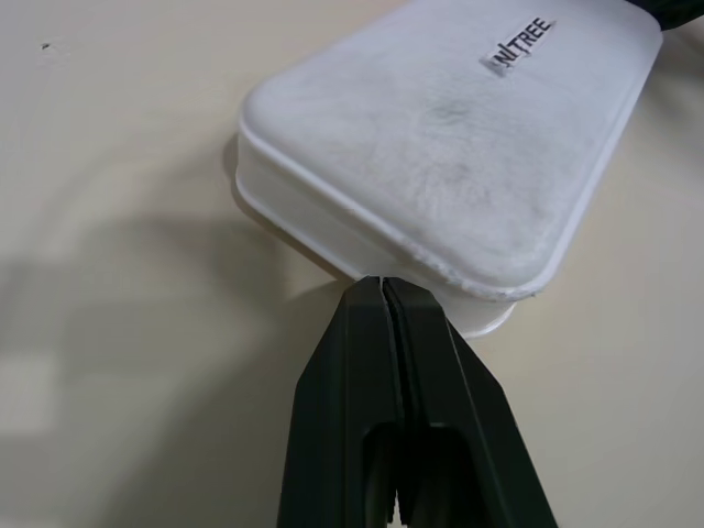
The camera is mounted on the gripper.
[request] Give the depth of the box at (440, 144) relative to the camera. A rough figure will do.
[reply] 105 mm
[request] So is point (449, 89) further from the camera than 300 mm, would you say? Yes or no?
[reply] No
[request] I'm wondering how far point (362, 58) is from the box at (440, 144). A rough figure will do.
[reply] 37 mm
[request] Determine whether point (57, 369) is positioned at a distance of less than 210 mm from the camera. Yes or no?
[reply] Yes
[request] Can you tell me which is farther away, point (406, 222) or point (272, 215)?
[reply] Point (272, 215)
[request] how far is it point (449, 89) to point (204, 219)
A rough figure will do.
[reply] 77 mm
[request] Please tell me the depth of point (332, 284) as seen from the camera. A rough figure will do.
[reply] 119 mm
